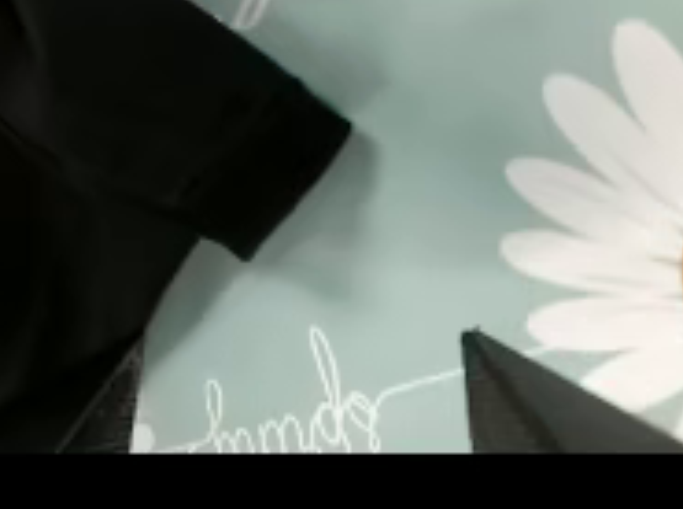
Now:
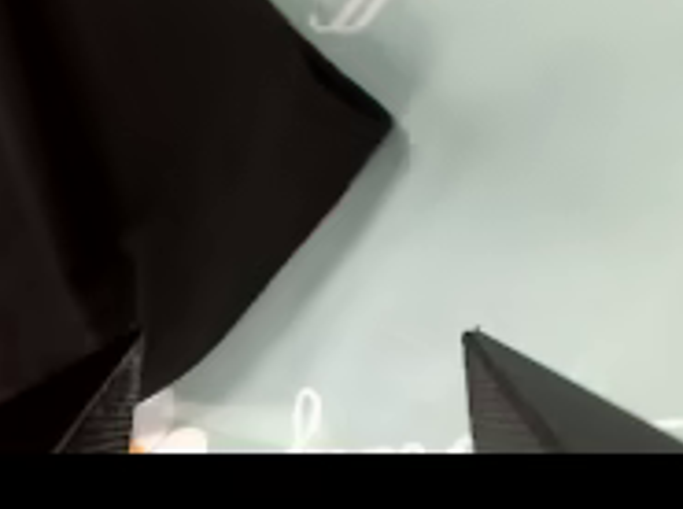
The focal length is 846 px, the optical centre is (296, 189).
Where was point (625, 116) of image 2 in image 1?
[377, 126]
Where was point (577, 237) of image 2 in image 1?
[369, 226]
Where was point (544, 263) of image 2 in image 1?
[352, 250]
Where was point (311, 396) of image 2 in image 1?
[222, 384]
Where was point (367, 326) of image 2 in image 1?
[248, 318]
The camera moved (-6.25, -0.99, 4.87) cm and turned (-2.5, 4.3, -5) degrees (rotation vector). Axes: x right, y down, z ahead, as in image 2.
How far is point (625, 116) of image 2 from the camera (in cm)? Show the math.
Match in image 1: (377, 126)
Lens distortion: small
Corrected for the turn = (377, 126) rotated by (2.5, -4.3, 5) degrees = (320, 94)
Disparity in x = 320 - 625 = -305 px
Pixels from centre = 320 - 296 = 24 px
Depth = (focal length * move right - pixels from centre * move ahead) / disparity = (846 * (-6.25) - 24 * 4.87) / (-305) = (-5287.5 - 116.88) / (-305) = -5404.38 / (-305) = 17.7 cm
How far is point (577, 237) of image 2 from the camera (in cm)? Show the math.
Match in image 1: (369, 226)
Lens distortion: small
Corrected for the turn = (369, 226) rotated by (2.5, -4.3, 5) degrees = (303, 192)
Disparity in x = 303 - 577 = -274 px
Pixels from centre = 303 - 296 = 7 px
Depth = (focal length * move right - pixels from centre * move ahead) / disparity = (846 * (-6.25) - 7 * 4.87) / (-274) = (-5287.5 - 34.09) / (-274) = -5321.59 / (-274) = 19.4 cm
